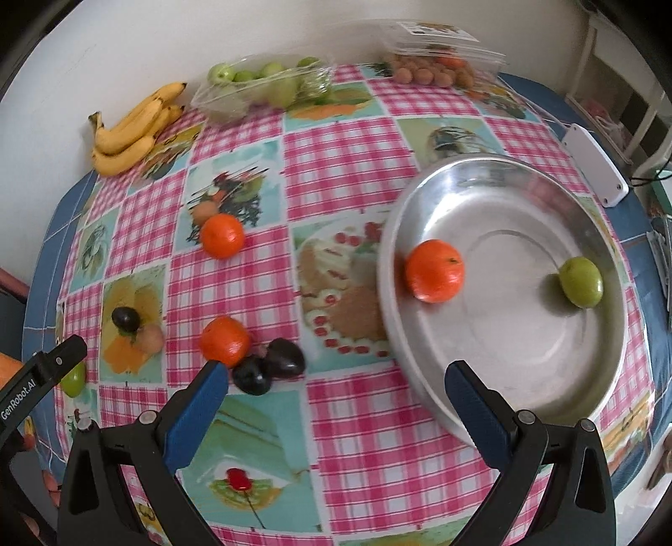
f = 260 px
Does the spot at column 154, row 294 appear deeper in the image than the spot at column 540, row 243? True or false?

true

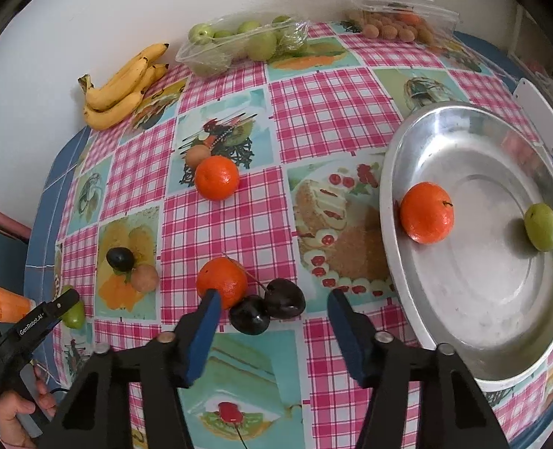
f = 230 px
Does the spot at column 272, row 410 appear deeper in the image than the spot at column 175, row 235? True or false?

false

